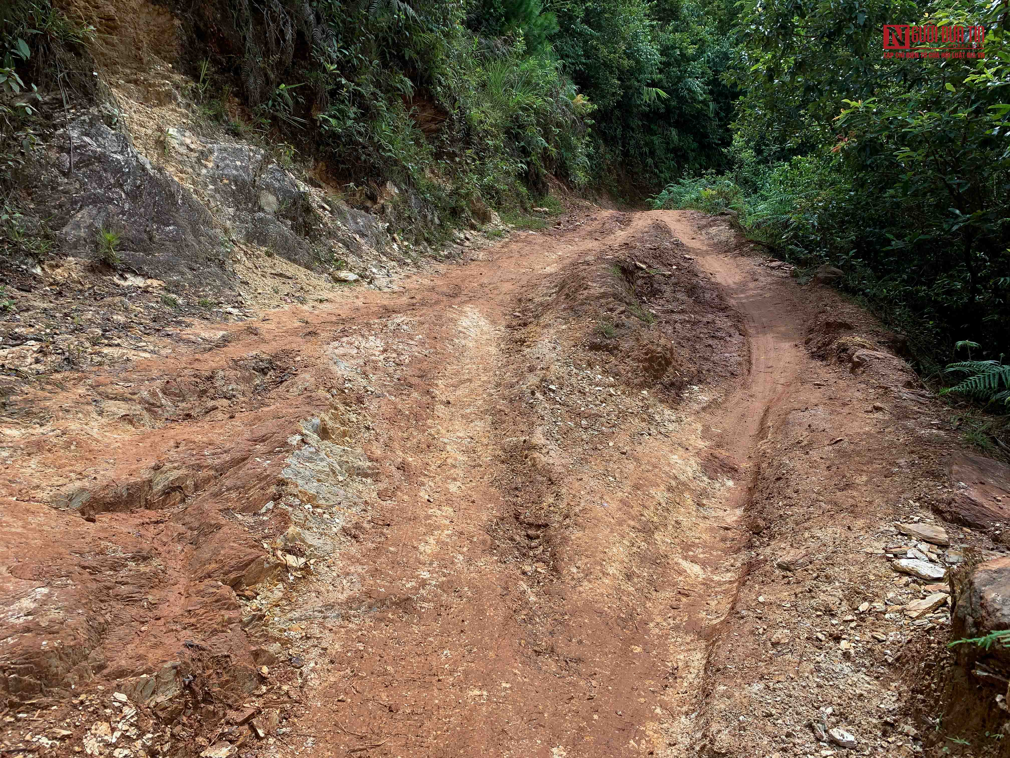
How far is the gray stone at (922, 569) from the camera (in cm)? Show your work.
Edge pixels: (894, 560), (944, 576)
Actual size ≈ 29.6 cm
Size in pixels = √((944 − 894)² + (576 − 560)²) = 52 px
Focal length ≈ 590 px
Distance = focal length × actual size ÷ size in pixels = 590 × 29.6 ÷ 52 = 335.8 cm
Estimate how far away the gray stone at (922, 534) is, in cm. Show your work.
Edge pixels: (895, 524), (949, 540)
Actual size ≈ 33.9 cm
Size in pixels = √((949 − 895)² + (540 − 524)²) = 56 px
Distance = focal length × actual size ÷ size in pixels = 590 × 33.9 ÷ 56 = 357.2 cm
